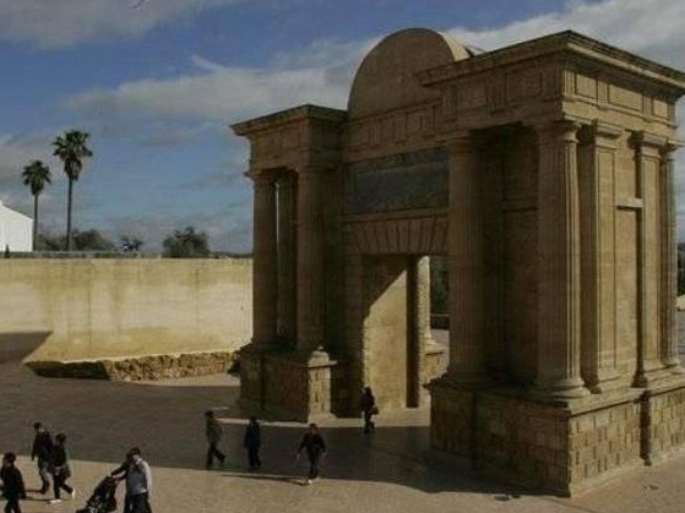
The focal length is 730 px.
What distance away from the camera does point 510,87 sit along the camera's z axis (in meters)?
15.0

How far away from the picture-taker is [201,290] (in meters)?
35.3

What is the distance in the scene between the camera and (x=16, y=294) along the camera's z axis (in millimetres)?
29397

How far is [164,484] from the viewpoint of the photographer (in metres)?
13.7

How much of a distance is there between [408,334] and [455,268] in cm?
556

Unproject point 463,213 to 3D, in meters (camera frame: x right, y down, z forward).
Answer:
(2.57, -0.91, 15.91)

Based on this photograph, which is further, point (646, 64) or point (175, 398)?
point (175, 398)

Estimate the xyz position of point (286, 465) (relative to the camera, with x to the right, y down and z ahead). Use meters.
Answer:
(-1.20, 4.44, 15.41)

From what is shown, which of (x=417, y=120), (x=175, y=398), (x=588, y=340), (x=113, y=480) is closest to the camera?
(x=113, y=480)

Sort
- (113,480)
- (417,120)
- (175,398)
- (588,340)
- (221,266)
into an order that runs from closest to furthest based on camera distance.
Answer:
1. (113,480)
2. (588,340)
3. (417,120)
4. (175,398)
5. (221,266)

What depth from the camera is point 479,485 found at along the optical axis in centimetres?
1444

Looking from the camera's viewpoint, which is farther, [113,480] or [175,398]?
[175,398]

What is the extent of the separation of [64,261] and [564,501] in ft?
78.9

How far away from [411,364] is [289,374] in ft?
11.7

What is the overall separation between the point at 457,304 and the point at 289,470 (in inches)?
197

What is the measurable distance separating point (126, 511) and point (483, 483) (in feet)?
23.1

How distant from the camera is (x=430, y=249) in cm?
1779

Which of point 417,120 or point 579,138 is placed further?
point 417,120

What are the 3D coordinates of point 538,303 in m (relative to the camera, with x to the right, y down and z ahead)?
(3.90, 0.94, 14.97)

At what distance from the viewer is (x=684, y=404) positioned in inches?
658

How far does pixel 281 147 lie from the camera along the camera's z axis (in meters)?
20.9

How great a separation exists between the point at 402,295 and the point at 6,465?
1230cm

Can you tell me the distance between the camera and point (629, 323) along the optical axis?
15958 mm
